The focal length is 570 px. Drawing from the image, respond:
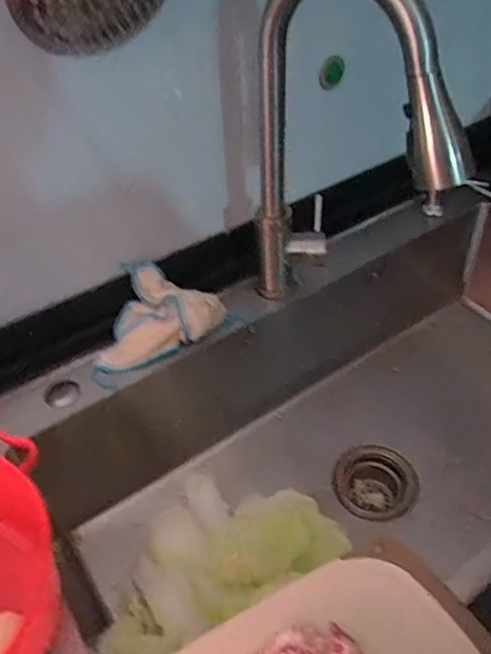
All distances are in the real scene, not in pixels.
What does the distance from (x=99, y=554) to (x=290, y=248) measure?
0.43m

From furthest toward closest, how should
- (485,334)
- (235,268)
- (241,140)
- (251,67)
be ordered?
(485,334)
(235,268)
(241,140)
(251,67)

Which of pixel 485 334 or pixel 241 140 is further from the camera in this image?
pixel 485 334

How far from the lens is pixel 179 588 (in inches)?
22.92

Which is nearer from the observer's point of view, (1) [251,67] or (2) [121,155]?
(1) [251,67]

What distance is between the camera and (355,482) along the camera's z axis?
2.588 ft

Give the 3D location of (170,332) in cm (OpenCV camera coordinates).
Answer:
(-8.6, 0.6, 65.9)

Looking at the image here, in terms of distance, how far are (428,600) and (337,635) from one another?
0.08 m

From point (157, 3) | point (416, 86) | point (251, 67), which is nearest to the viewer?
point (416, 86)

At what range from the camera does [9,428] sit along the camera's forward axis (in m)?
0.63

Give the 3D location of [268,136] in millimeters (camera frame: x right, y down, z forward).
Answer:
(24, -203, 601)

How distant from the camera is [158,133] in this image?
74.9 cm

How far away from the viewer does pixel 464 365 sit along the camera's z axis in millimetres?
943

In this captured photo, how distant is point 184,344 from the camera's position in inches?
26.46

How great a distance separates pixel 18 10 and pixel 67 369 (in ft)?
1.22

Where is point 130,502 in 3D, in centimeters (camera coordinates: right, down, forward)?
(-14.3, 22.0, 72.8)

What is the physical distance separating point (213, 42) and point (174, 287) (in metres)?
0.28

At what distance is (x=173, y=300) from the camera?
66.8cm

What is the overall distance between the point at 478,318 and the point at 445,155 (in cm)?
49.9

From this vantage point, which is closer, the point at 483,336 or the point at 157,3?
the point at 157,3

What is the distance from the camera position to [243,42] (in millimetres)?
571

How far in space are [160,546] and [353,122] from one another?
60.5 centimetres

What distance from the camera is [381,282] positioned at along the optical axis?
83.7cm
